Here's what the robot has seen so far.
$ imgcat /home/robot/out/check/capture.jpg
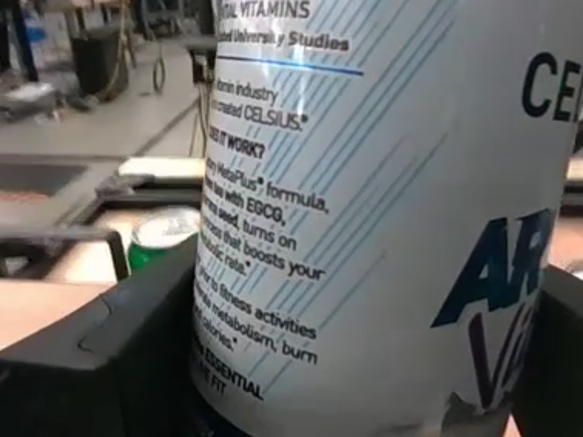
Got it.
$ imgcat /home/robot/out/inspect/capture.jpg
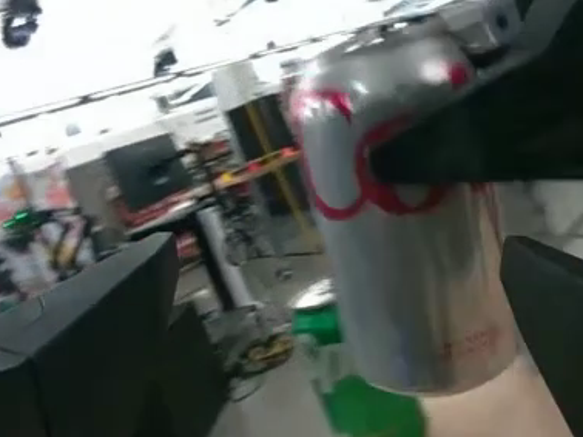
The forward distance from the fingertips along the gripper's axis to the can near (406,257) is 43 mm.
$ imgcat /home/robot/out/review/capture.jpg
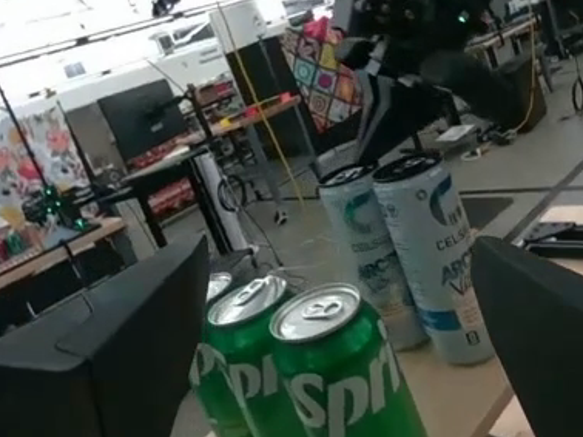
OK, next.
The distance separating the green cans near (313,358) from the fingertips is 163 mm.
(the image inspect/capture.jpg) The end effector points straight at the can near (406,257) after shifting 25 mm right and 25 mm down.
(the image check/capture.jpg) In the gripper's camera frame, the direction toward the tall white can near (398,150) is up.
